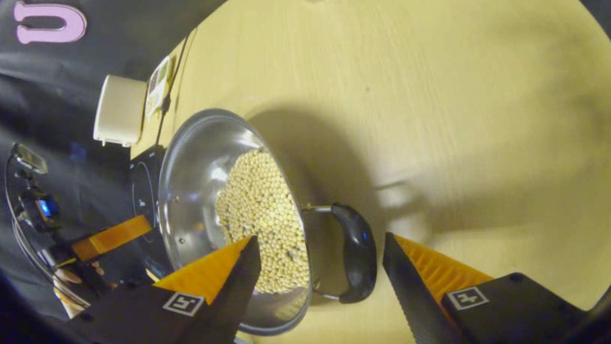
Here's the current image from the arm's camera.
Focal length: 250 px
How far into the scene is pixel (280, 261), counting from the camera?
(A) 107 cm
(B) 26 cm
(C) 53 cm
(D) 13 cm
B
From the camera, how far is pixel (312, 196)?
(A) 24 cm
(B) 35 cm
A
Report the depth value at pixel (331, 95).
(A) 151 cm
(B) 80 cm
(C) 22 cm
(D) 42 cm
C
